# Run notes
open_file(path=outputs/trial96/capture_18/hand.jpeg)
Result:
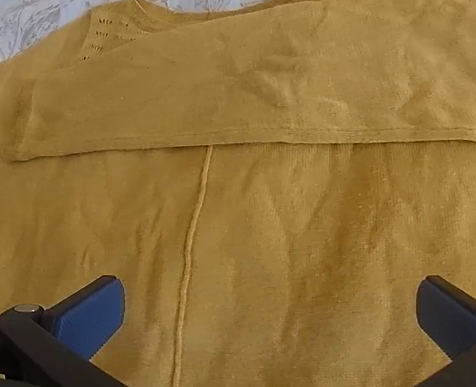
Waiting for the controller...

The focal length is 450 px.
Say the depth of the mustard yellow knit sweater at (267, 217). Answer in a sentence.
The mustard yellow knit sweater at (267, 217) sits about 24.1 cm away.
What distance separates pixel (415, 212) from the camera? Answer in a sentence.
It's roughly 21.1 cm from the lens.
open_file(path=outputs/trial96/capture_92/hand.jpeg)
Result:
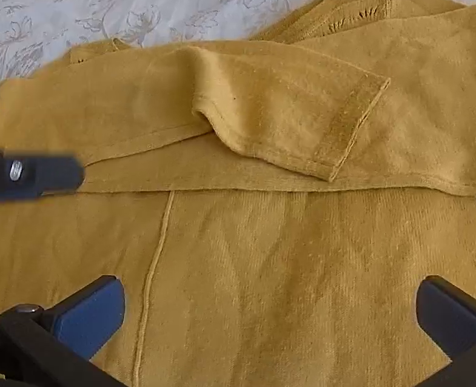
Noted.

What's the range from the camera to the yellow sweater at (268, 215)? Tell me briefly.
Somewhere near 25.6 cm.
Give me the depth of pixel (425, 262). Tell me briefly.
Depth: 20.8 cm.
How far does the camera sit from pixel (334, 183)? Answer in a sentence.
I'd estimate 24.9 cm.
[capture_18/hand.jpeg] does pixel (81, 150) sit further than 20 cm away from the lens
yes
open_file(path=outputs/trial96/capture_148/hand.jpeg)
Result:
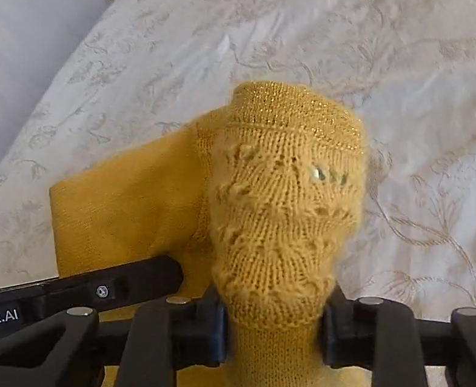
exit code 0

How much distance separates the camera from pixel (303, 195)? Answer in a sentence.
I'd say 10.5 cm.
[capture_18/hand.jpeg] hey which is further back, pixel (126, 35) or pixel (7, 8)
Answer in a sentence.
Pixel (7, 8) is farther.
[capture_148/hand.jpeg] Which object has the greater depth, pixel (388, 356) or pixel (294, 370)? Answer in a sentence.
That's pixel (294, 370).
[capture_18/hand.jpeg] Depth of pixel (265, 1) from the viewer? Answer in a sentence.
I'd estimate 32.7 cm.
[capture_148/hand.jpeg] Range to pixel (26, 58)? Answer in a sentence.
It's about 148.6 cm away.
